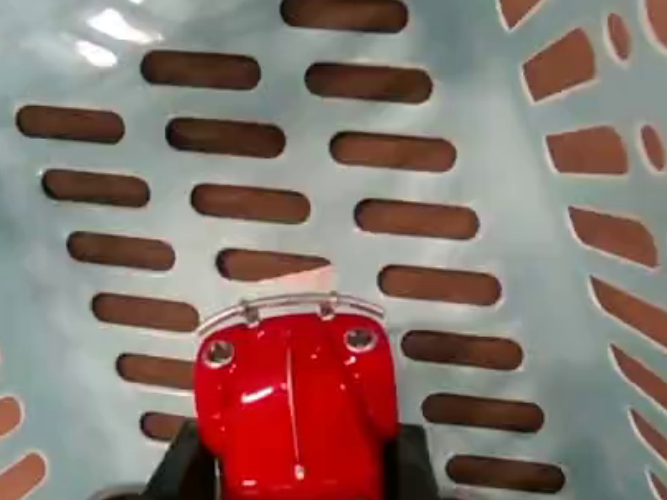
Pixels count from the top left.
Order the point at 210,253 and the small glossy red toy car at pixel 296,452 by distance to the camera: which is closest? the small glossy red toy car at pixel 296,452
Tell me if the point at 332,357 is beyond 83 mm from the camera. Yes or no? yes
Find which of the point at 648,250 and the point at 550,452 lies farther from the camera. the point at 550,452
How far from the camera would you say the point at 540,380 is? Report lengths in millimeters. about 198 mm
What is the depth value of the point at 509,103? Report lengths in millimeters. about 182 mm
